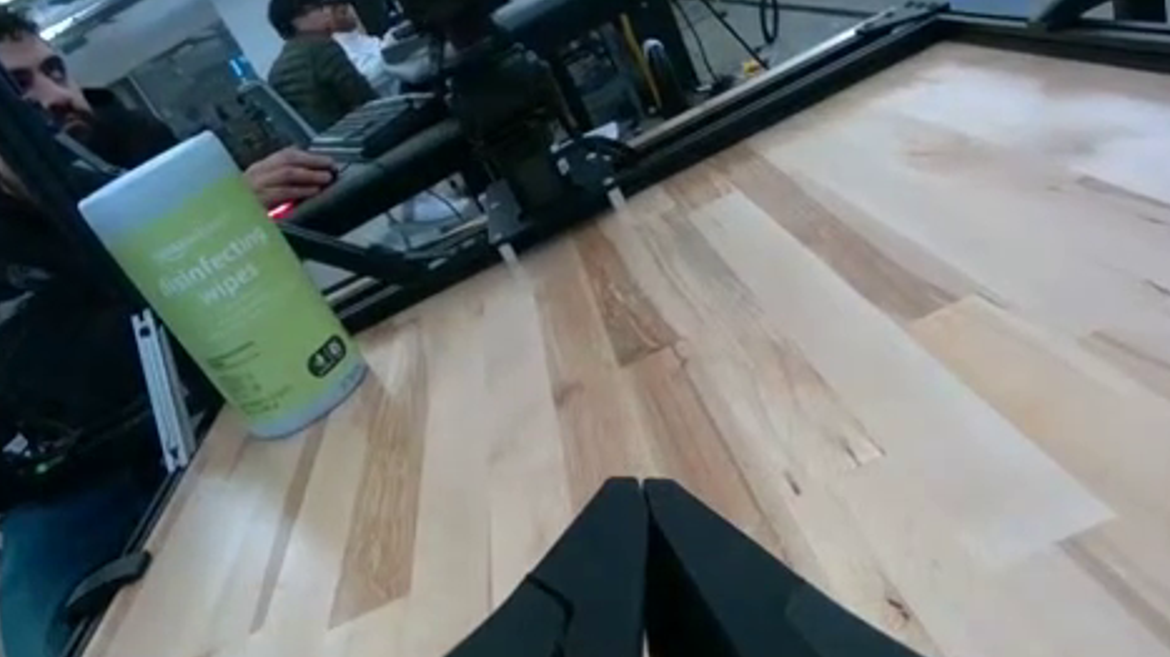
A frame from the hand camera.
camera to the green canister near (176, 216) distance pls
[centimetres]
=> 54.8 centimetres
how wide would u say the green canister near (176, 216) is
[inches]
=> 4.1 inches
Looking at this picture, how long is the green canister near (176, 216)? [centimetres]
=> 20.9 centimetres
